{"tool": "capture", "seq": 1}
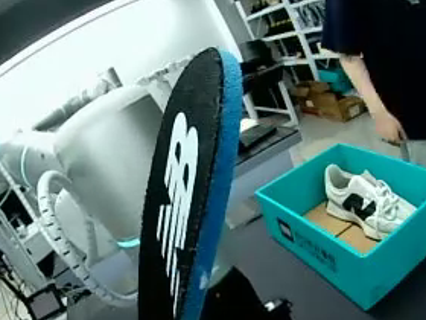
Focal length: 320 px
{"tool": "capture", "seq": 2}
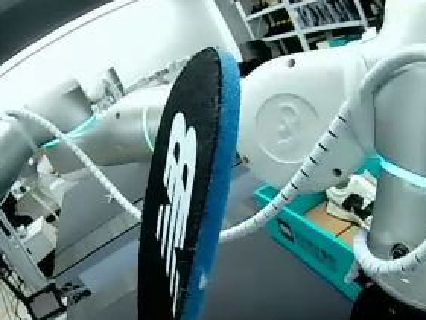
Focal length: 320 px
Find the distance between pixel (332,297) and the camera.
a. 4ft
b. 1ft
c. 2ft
c.

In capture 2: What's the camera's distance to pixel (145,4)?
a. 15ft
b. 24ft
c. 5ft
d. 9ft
a.

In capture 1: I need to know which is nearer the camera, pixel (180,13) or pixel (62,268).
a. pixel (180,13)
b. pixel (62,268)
b.

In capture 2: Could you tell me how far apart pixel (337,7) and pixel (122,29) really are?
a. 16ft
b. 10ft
b.

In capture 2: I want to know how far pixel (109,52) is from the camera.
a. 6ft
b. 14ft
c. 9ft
b.

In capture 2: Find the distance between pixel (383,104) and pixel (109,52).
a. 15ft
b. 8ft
a.

